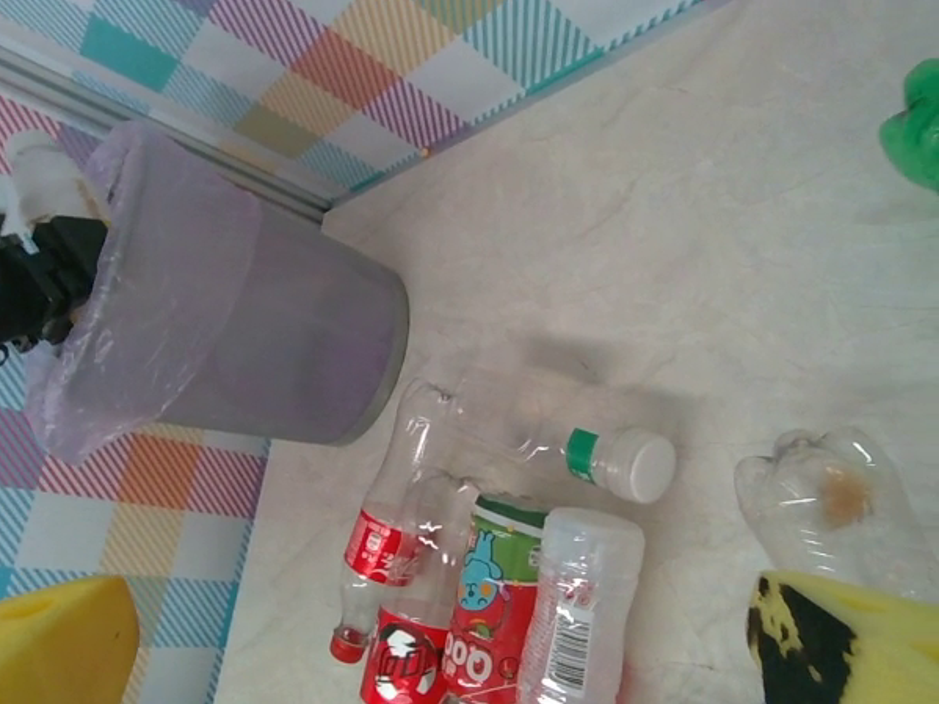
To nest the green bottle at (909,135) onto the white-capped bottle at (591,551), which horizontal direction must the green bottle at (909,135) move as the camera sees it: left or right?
Left
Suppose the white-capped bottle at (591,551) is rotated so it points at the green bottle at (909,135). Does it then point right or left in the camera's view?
Right
